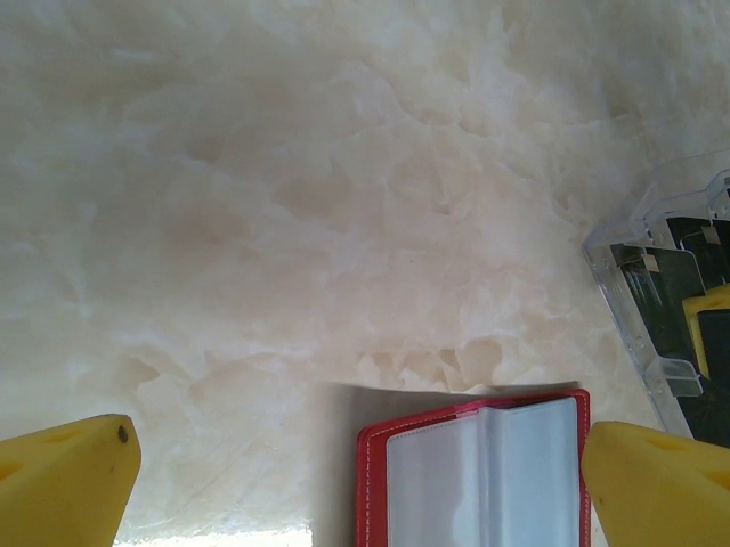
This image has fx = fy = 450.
How far above or below the gripper's pointing line does the wallet sit in the in-hand camera in metres? Tell me briefly. Target offset 0.111 m down.
In tool terms, how much left/right and up/down until the tool tip points at the red cover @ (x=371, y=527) in metres? Tell me briefly. About 0.004 m right and 0.092 m down.
Q: lateral offset of the wallet from the end effector's fingertips. Measure in metres. Tell me briefly. About 0.059 m right, I think.
Would the gripper still be short of the red cover after advancing 0.03 m in the direction it points? (Y/N) Y
How far forward must the end effector still travel before its fingertips come level with the wallet in metres? Tell me briefly. Looks like 0.086 m.
